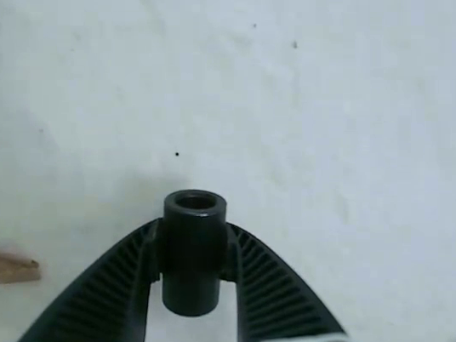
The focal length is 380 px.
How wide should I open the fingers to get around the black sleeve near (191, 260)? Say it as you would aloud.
Twenty-two millimetres.
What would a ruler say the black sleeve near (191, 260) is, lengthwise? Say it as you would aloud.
Forty millimetres.
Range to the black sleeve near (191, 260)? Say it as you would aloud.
One hundred sixteen millimetres.
